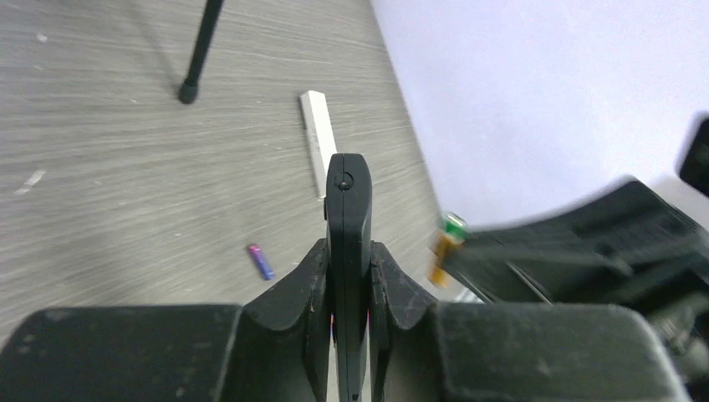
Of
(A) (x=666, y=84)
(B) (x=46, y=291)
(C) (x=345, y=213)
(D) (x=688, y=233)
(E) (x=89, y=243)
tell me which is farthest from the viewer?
(A) (x=666, y=84)

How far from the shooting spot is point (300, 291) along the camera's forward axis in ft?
0.30

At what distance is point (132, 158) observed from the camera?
0.33 meters

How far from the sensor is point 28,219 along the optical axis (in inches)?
10.25

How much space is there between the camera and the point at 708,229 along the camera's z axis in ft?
0.60

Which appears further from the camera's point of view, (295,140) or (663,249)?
(295,140)

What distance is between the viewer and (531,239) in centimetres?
19.0

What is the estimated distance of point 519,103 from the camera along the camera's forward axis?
2.332 ft

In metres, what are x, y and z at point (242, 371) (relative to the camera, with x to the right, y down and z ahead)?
(-0.012, 0.018, 0.038)

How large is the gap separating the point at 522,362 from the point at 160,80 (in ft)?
1.38

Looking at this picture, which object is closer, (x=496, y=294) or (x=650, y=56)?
(x=496, y=294)

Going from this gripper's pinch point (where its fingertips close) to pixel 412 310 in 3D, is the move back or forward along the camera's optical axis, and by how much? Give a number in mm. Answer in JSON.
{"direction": "back", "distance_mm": 72}

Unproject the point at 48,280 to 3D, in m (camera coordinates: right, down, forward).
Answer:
(-0.223, 0.058, 0.260)

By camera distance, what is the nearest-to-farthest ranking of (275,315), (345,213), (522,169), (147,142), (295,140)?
(275,315) < (345,213) < (147,142) < (295,140) < (522,169)

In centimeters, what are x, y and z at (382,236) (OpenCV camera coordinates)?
(4.7, 5.8, 60.6)

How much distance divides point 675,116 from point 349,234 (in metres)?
0.74

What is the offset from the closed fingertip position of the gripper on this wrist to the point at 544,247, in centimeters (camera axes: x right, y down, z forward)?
(10.1, 0.5, 3.6)

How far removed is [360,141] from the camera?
0.63 meters

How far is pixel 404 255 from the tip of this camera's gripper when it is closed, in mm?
511

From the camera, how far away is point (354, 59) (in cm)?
67.8

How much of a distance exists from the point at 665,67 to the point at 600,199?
576 millimetres

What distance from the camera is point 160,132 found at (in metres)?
0.35

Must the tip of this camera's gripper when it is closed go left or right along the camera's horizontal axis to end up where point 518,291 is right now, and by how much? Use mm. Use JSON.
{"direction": "right", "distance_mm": 94}

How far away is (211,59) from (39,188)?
0.23 meters

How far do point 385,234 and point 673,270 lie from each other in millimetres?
453

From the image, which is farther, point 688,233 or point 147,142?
point 147,142

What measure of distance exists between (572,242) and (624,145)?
23.37 inches
